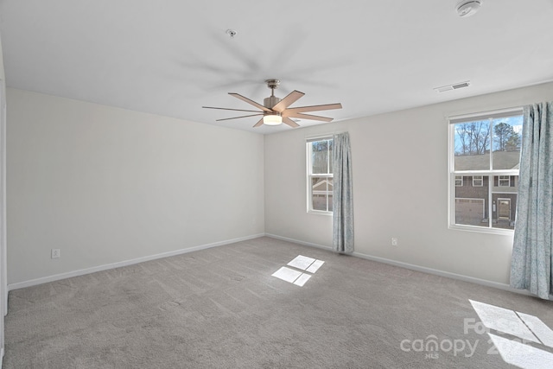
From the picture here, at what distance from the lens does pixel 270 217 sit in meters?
6.39

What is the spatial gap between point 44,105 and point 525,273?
6.44 metres

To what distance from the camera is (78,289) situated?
334 cm

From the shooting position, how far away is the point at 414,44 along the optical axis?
224 cm

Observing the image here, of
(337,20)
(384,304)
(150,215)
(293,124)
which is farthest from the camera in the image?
(150,215)

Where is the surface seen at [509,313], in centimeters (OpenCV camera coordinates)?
(243, 134, 275)

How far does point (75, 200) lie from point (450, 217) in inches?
213

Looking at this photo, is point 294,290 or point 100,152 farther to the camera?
point 100,152

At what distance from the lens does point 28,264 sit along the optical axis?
344 cm

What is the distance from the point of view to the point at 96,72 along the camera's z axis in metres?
2.82

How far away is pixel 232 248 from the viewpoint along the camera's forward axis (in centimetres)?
534

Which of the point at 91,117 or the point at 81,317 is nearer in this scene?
the point at 81,317

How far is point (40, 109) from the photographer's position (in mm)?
3486

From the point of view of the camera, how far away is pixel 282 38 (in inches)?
84.6

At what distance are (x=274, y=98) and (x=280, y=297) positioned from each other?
7.57 ft

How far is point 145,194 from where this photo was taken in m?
4.50

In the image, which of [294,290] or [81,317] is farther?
[294,290]

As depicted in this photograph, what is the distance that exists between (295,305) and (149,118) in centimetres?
379

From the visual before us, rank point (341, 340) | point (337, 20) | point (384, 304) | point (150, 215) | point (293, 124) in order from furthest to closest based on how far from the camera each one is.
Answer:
point (150, 215)
point (293, 124)
point (384, 304)
point (341, 340)
point (337, 20)

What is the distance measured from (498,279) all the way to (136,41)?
4847 mm

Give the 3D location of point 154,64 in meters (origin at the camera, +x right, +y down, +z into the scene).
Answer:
(-1.22, -1.20, 2.64)

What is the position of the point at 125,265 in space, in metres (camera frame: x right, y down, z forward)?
(-2.43, 1.31, 4.24)

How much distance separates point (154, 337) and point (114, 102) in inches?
129
